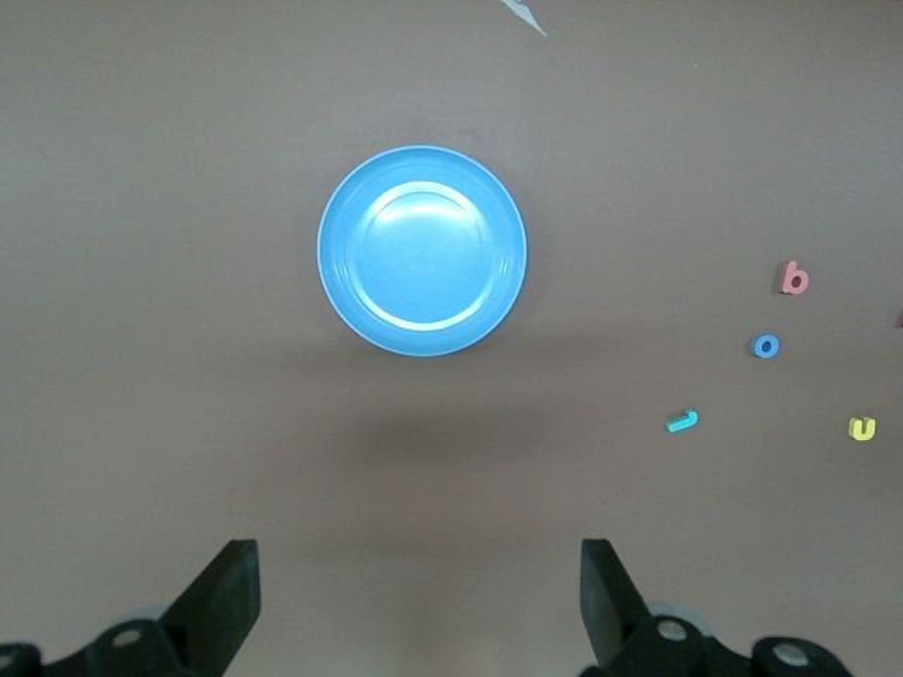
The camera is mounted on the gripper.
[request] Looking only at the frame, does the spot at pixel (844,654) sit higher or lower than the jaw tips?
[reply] lower
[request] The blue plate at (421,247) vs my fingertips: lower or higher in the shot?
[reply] higher
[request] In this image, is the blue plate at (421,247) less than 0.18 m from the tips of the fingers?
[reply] no
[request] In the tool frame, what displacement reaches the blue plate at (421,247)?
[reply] 0.024 m to the left / 0.124 m up / 0.380 m forward
